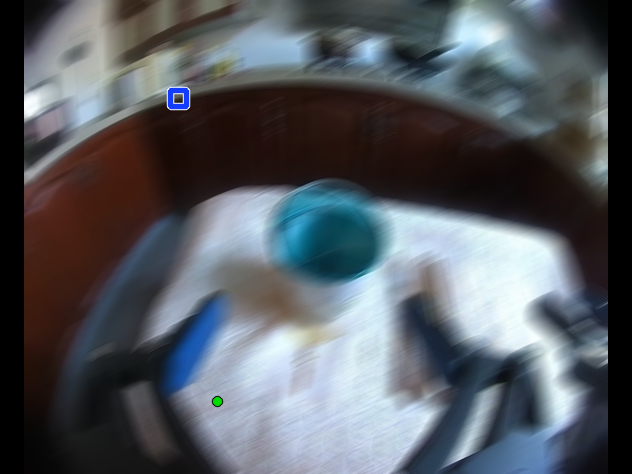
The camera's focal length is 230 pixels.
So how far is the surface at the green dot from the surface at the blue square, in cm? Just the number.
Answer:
110.5
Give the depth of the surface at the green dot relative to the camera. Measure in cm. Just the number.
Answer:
19.0
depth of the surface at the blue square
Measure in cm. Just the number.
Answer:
73.8
